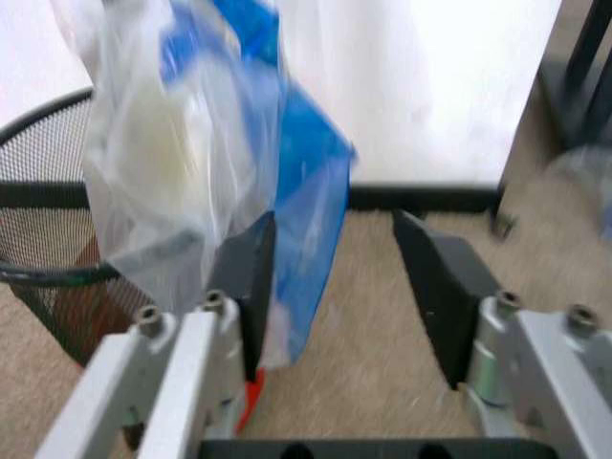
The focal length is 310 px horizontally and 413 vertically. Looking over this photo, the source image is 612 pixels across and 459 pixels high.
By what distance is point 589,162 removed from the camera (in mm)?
644

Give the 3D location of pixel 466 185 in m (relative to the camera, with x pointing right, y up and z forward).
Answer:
(0.310, 0.064, 0.587)

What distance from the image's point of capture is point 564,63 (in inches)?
30.81

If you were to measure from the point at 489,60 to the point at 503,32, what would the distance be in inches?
1.26

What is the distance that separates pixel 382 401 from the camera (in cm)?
40.5

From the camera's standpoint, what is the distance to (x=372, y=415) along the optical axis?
39.5 centimetres

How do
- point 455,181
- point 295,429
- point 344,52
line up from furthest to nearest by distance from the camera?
point 455,181
point 344,52
point 295,429

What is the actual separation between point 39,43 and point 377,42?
53.1 cm

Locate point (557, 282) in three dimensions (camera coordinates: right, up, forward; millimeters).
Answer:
(443, -68, 533)

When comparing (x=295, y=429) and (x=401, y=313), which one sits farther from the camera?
(x=401, y=313)

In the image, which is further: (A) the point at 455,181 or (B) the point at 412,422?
(A) the point at 455,181

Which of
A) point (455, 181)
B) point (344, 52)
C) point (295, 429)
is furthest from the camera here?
point (455, 181)

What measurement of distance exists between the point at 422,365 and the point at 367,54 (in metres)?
0.358

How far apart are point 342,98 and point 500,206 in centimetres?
39.6

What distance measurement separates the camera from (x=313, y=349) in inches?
17.83

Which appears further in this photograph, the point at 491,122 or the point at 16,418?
the point at 491,122

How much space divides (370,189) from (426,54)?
19.7 centimetres

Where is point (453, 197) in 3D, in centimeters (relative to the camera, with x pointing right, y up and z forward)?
(29.0, 4.8, 59.6)

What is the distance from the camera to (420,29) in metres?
0.463

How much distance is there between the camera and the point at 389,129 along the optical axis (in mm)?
537

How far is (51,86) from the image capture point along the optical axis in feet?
1.702

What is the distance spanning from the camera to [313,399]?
1.339ft

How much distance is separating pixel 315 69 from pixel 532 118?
2.154ft
